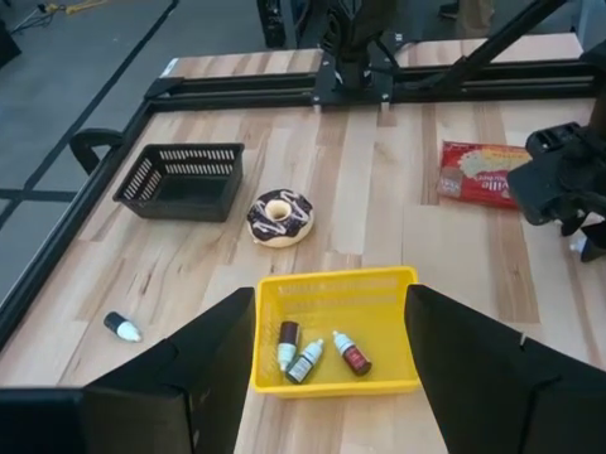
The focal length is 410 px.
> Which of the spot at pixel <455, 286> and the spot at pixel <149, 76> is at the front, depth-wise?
the spot at pixel <455, 286>
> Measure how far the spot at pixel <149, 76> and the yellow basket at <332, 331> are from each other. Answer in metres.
2.834 metres
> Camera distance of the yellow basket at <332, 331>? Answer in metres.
0.420 metres
